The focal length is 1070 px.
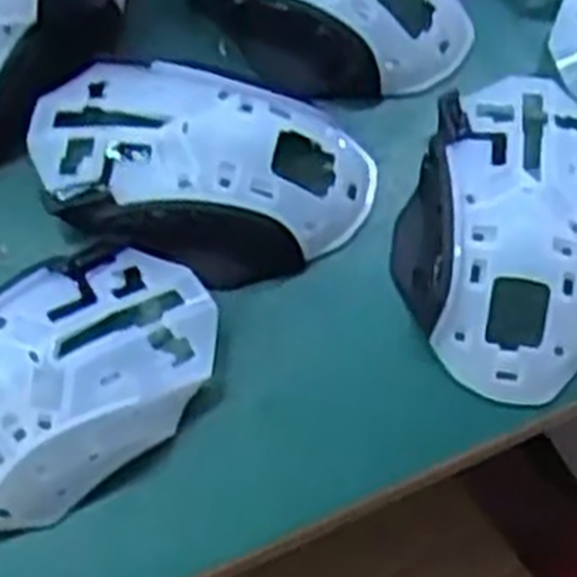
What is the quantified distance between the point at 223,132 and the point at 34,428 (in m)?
0.12

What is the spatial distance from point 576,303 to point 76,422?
16.8cm

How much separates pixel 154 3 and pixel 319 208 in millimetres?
114

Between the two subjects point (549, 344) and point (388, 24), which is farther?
point (388, 24)

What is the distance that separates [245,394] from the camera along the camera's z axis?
0.37 meters

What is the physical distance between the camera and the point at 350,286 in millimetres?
384

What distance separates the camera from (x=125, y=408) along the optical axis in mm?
345

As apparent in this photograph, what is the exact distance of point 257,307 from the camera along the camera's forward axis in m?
0.38

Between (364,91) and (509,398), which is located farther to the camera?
(364,91)

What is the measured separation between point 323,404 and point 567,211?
107 millimetres

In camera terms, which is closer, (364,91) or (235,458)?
(235,458)

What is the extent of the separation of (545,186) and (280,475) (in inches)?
5.29

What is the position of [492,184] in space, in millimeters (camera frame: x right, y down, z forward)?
(69, -35, 361)

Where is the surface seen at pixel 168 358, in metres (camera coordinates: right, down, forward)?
(-0.039, 0.023, 0.356)

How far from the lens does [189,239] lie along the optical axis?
0.37 metres

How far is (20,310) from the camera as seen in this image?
353 mm

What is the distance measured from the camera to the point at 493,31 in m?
0.42

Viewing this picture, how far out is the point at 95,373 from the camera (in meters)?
0.34

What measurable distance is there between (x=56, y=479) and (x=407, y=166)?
166mm

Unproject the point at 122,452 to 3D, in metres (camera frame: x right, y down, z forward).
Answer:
(-0.054, 0.054, 0.355)

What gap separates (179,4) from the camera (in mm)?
422
